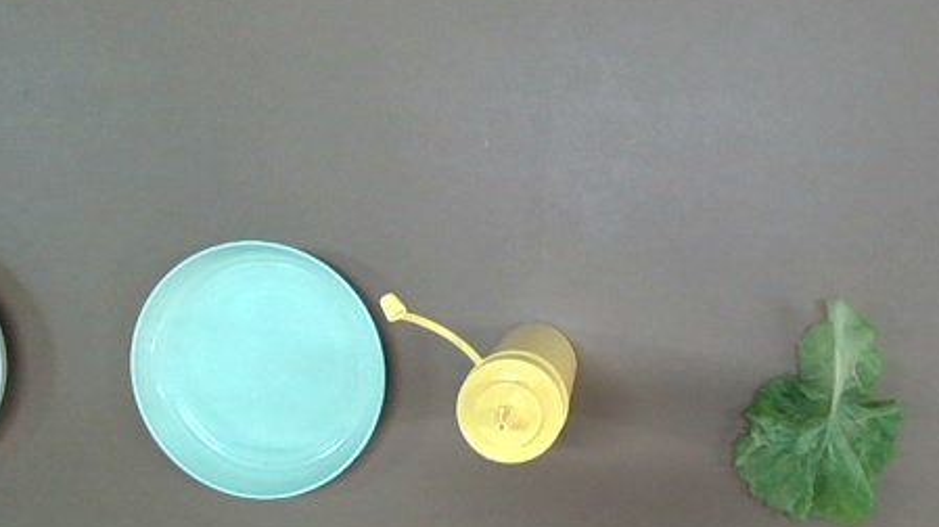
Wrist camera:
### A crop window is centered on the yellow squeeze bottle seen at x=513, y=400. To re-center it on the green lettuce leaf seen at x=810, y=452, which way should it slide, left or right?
right

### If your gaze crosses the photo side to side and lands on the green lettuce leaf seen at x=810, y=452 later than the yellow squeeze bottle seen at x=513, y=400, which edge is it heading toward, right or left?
right

